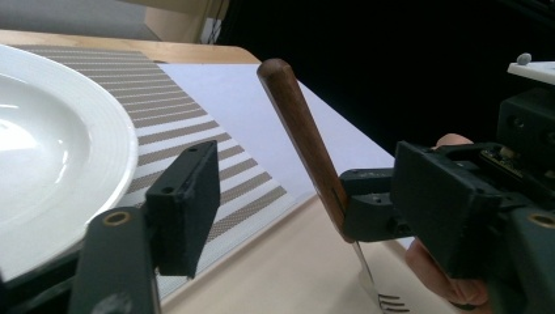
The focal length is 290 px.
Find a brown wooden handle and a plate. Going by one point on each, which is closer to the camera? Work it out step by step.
Brown wooden handle: at (276, 75), depth ≈ 9.6 cm
Plate: at (68, 138), depth ≈ 21.3 cm
Comparison: 9.6 < 21.3
Closer to the camera: brown wooden handle
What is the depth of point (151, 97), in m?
0.322
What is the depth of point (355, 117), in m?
1.177
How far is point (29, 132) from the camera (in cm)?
21.1
